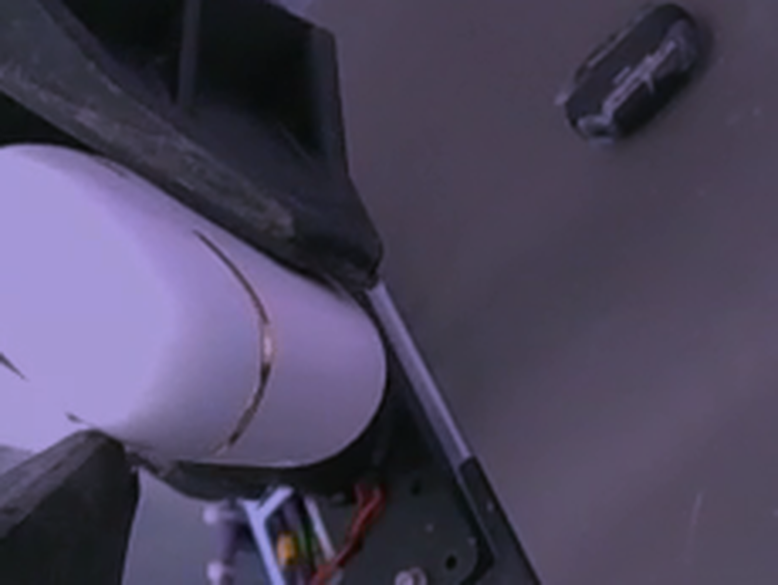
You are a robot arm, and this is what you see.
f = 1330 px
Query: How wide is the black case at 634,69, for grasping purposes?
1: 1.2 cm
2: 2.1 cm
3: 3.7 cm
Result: 3
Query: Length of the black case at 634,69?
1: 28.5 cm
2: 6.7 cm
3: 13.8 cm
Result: 2
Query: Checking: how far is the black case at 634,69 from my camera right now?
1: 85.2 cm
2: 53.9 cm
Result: 2
